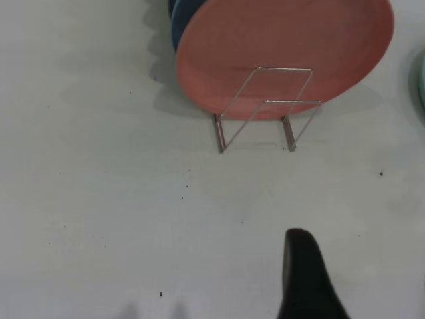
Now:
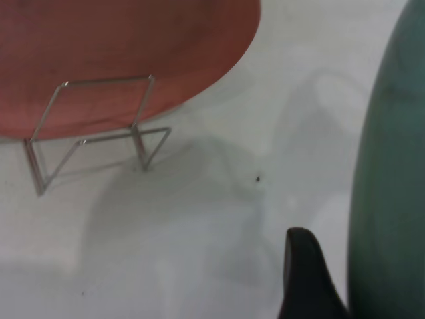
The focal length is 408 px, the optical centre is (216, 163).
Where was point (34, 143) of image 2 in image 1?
[220, 120]
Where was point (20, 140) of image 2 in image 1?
[211, 117]
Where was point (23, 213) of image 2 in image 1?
[210, 163]
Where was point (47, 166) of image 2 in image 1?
[226, 137]
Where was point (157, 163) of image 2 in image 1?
[298, 147]
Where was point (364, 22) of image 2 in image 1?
out of view
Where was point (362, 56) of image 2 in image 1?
out of view
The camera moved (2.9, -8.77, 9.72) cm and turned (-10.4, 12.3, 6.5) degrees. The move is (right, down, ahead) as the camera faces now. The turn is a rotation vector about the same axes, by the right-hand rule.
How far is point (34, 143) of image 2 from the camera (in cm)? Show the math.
In image 1: (220, 120)
Lens distortion: small
Corrected for the turn = (220, 120) rotated by (10.4, -12.3, -6.5) degrees = (120, 46)
Disparity in y = 46 − 143 = -97 px
Pixels from centre = 46 − 163 = -117 px
Depth = (focal length × move down − pixels from centre × move ahead) / disparity = (408 × (-8.77) − (-117) × 9.72) / (-97) = (-3578.16 − (-1137.24)) / (-97) = -2440.92 / (-97) = 25.2 cm
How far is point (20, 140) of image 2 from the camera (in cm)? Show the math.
In image 1: (211, 117)
Lens distortion: small
Corrected for the turn = (211, 117) rotated by (10.4, -12.3, -6.5) degrees = (110, 43)
Disparity in y = 43 − 140 = -97 px
Pixels from centre = 43 − 163 = -120 px
Depth = (focal length × move down − pixels from centre × move ahead) / disparity = (408 × (-8.77) − (-120) × 9.72) / (-97) = (-3578.16 − (-1166.4)) / (-97) = -2411.76 / (-97) = 24.9 cm
